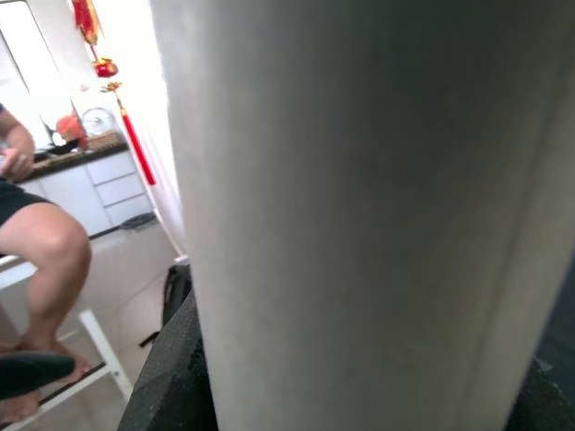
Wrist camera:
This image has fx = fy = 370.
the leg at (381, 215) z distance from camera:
4.3cm
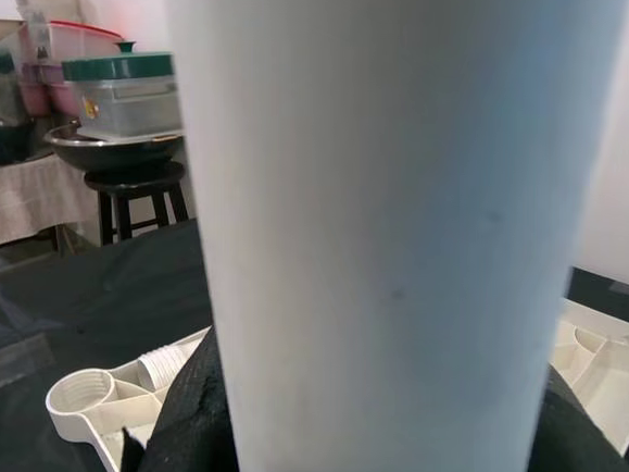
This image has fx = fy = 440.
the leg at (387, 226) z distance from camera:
5.1cm
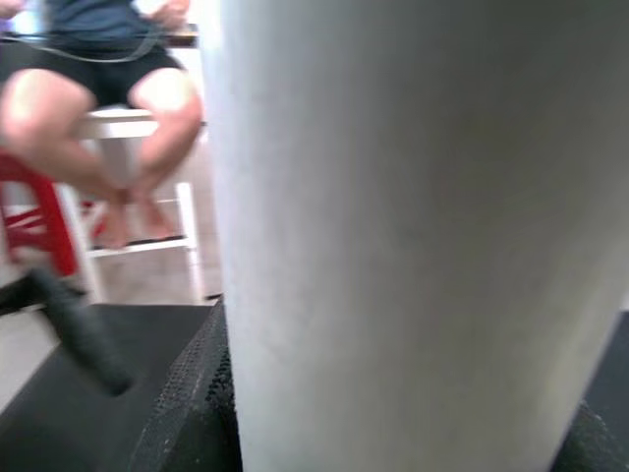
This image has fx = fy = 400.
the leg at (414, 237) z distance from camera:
4.7cm
